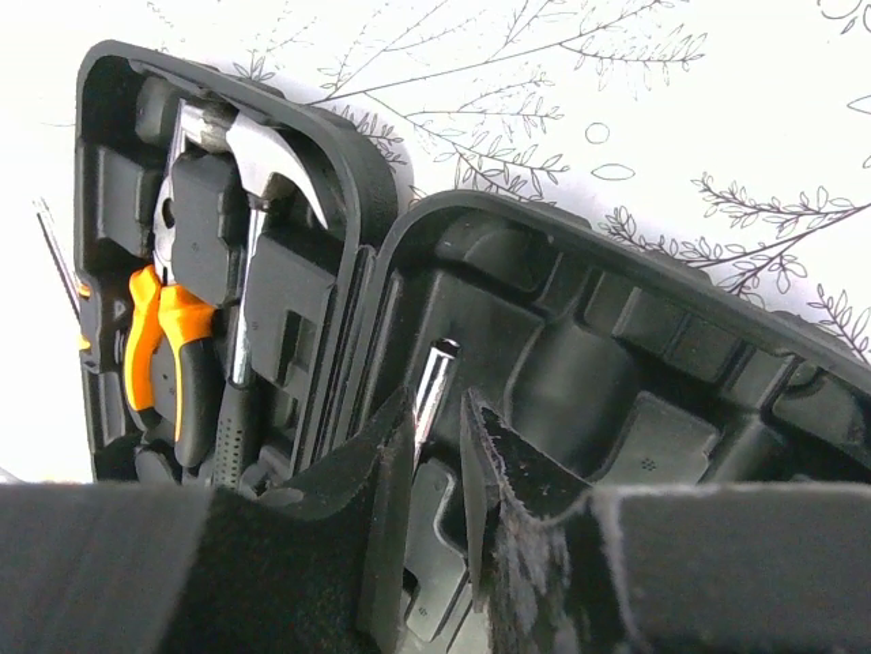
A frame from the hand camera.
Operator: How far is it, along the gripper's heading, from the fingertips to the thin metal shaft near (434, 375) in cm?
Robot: 1.1 centimeters.
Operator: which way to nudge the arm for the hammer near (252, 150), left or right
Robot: Left.
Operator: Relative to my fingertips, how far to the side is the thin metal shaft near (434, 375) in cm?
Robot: 0.1 centimeters left.
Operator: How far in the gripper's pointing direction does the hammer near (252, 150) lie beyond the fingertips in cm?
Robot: 7.0 centimeters.
